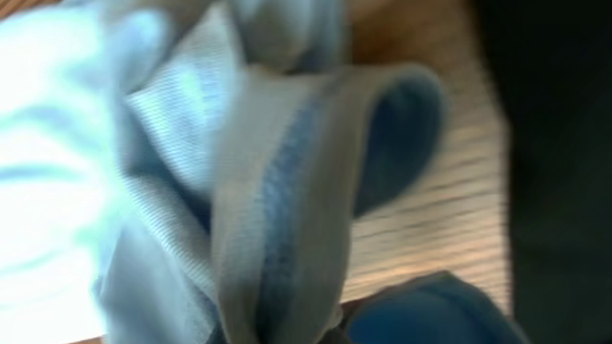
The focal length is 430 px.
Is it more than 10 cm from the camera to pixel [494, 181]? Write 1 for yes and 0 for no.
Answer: 1
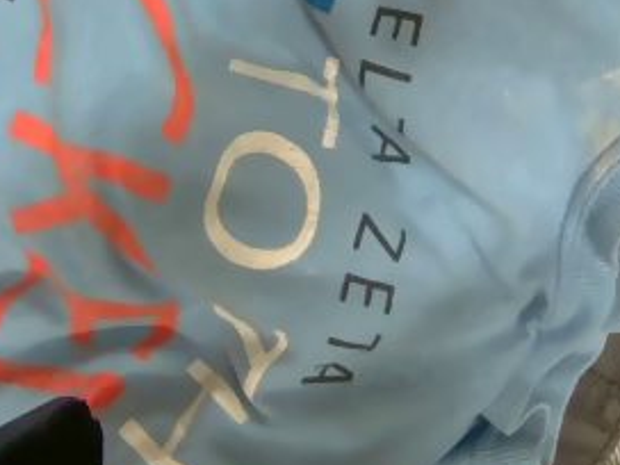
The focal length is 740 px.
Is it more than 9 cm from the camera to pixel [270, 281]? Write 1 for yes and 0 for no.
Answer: 1
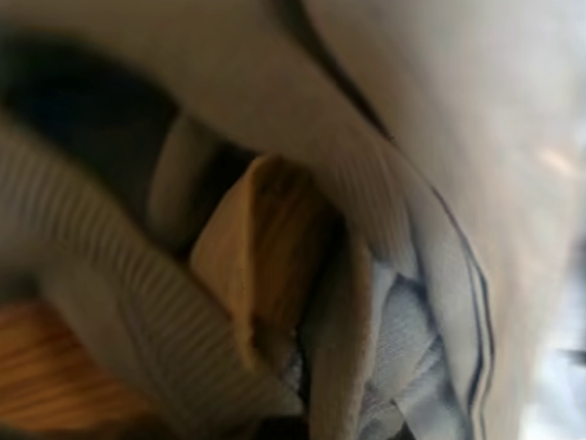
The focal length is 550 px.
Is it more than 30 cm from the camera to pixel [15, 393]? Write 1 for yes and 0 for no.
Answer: 0
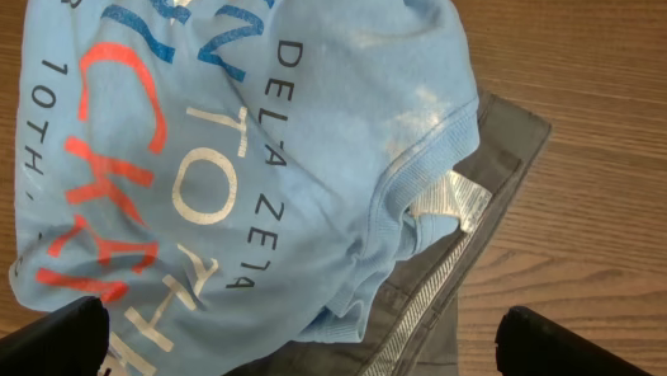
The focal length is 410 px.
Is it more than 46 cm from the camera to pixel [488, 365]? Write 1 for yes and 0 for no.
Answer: 0
